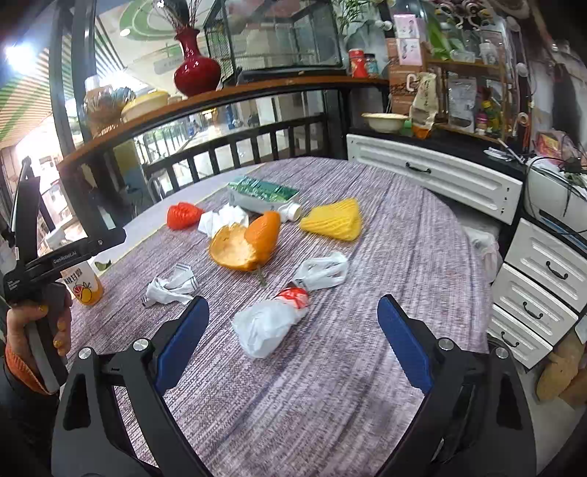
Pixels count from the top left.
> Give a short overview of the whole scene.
A speckled grey tabletop holds scattered crumpled and curved pieces in white, orange, red and yellow, along with a green item. Behind it are a raised wooden shelf with a vase, white drawers and cluttered shelving. Black gripper parts show at the bottom, and a hand at the left holds a black gun-shaped object.
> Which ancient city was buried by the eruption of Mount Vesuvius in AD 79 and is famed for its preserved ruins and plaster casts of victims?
The city was Pompeii.
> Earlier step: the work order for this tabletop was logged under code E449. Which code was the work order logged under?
Code E449
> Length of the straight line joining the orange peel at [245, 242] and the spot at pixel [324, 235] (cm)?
Best guess: 12.0 centimeters.
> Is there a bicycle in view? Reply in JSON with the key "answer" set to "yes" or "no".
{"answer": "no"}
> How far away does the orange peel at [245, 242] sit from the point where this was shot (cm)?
27.4 centimeters, roughly.
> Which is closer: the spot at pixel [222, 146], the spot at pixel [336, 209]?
The spot at pixel [336, 209] is nearer the lens.
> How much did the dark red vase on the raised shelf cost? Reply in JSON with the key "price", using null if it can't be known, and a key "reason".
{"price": null, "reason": "The photo can't show what the vase cost."}
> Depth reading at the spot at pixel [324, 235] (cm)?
Its depth is about 33.4 centimeters.
